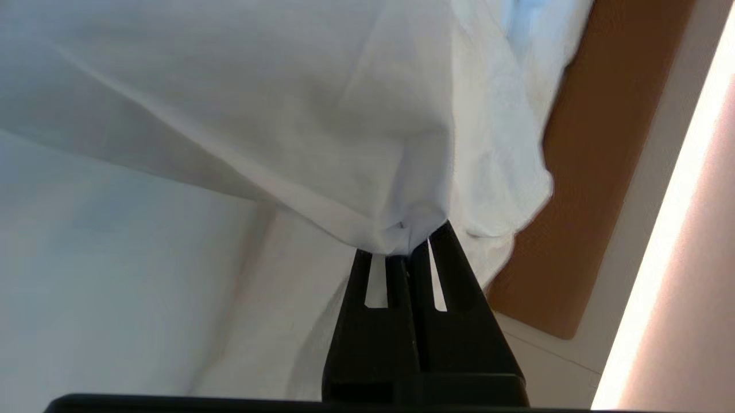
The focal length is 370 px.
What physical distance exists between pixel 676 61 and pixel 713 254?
614 millimetres

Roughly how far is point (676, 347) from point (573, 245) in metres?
0.408

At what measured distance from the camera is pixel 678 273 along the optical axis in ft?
3.788

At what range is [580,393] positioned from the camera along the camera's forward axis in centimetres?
116.9

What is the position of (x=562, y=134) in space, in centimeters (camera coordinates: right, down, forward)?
(66.1, -26.4, 128.5)

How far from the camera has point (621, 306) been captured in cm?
117.4

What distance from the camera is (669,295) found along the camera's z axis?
115.3 centimetres

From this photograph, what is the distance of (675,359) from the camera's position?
112.3 cm

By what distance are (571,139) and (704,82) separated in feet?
1.300

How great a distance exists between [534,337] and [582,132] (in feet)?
2.315

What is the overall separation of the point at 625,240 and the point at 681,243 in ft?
0.531

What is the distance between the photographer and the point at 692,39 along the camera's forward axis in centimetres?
116.6

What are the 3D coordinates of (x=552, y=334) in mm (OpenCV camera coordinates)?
(587, 396, 1203)

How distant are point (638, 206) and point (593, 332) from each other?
42.4cm

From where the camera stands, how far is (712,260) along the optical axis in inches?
44.43

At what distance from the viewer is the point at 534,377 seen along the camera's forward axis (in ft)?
3.942

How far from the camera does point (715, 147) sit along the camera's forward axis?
117.3 cm

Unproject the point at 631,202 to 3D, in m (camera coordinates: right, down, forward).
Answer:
(0.840, -0.028, 1.196)
